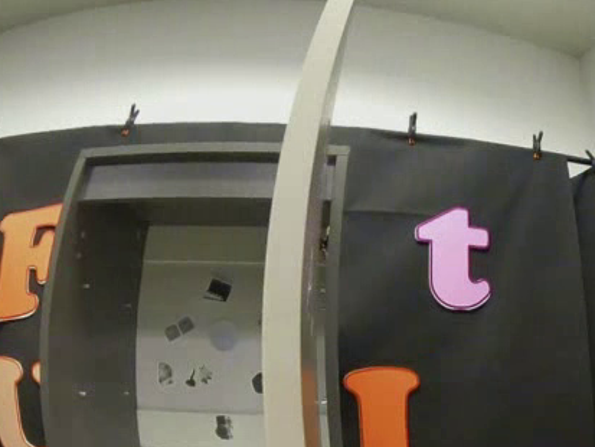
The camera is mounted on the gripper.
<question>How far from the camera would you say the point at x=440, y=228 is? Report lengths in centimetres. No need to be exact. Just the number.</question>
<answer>110</answer>
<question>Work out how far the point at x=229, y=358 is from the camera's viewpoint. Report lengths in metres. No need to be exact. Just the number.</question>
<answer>0.77</answer>
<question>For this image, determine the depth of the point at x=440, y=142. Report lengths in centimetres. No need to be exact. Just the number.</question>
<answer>122</answer>
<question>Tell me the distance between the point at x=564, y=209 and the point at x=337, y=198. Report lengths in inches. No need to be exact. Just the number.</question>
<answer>34</answer>
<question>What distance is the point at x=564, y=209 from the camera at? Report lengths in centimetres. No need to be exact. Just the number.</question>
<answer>114</answer>
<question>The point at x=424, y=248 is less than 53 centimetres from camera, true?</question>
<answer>no</answer>
